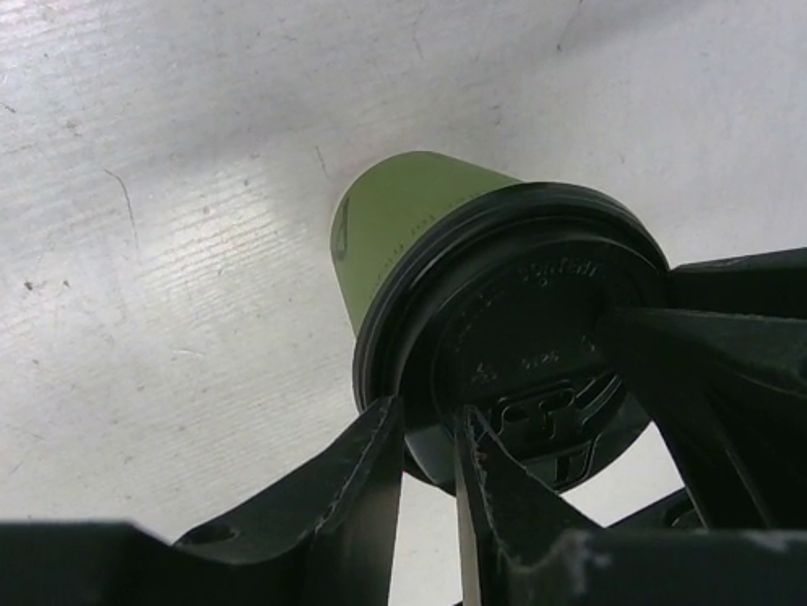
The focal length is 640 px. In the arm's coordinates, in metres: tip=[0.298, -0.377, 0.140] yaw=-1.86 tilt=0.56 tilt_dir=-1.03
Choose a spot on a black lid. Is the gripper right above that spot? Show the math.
Black lid: pixel (481, 317)
Where the gripper would land: (418, 400)
Gap right in the image ≈ 0.015 m
Gap up in the image ≈ 0.021 m
Image right, in the arm's axes = (cos(yaw), sin(yaw)) = (cos(-1.86), sin(-1.86)) = (-0.285, -0.958)
Image up, in the arm's axes = (-sin(yaw), cos(yaw)) = (0.958, -0.285)
Move = gap right × image right + gap up × image up = 0.015 × (-0.285, -0.958) + 0.021 × (0.958, -0.285) = (0.016, -0.020) m
Target = tip + move = (0.298, -0.377) + (0.016, -0.020) = (0.314, -0.397) m
Length of the move = √(0.016² + (-0.020)²) = 0.026 m
Lined up (within 0.02 m)? 0.026 ≥ 0.02, so no
